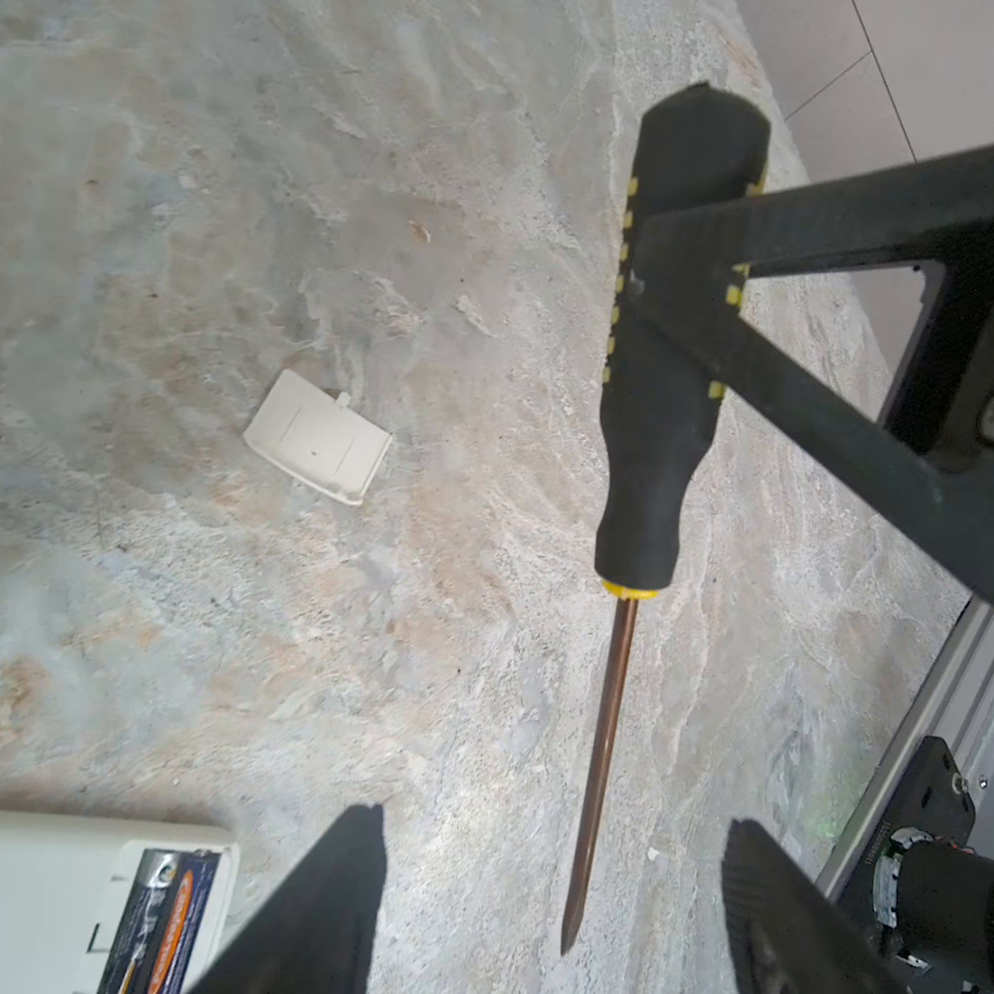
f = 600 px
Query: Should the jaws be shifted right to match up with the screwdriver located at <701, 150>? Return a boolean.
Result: True
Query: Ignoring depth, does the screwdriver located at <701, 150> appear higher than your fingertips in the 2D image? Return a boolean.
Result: True
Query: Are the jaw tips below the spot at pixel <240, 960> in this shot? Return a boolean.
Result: False
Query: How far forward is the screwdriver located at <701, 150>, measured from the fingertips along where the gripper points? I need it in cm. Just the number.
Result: 6.5
